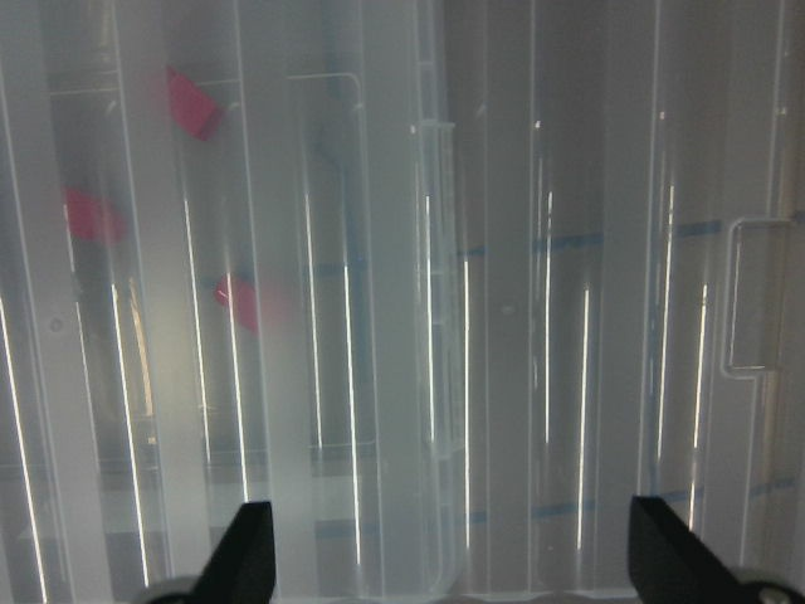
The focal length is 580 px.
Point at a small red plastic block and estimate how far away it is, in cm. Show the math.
Position in the image: (194, 110)
Edge pixels: (168, 87), (214, 129)
Size in the image = √((214 - 168)² + (129 - 87)²) = 62 px
Physical size ≈ 3.1 cm
Depth = focal length · physical size / size in the image = 580 · 3.1 / 62 = 29.0 cm
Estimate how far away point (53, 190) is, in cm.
30.7
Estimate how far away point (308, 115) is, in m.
0.301
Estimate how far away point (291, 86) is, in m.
0.298
